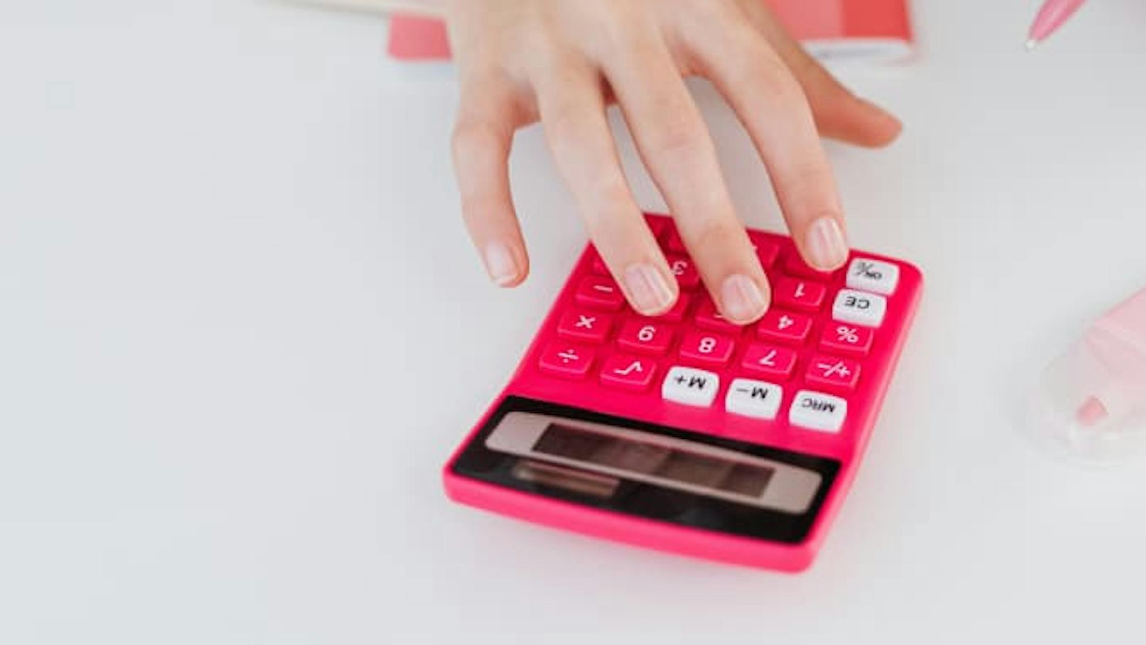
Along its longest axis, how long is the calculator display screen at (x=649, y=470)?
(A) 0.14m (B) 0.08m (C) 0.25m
(B) 0.08m
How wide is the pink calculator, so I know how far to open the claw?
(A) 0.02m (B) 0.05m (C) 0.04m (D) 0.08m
(D) 0.08m
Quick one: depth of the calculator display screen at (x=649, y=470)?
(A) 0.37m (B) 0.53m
(B) 0.53m
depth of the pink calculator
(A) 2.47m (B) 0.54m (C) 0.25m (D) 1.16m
(B) 0.54m
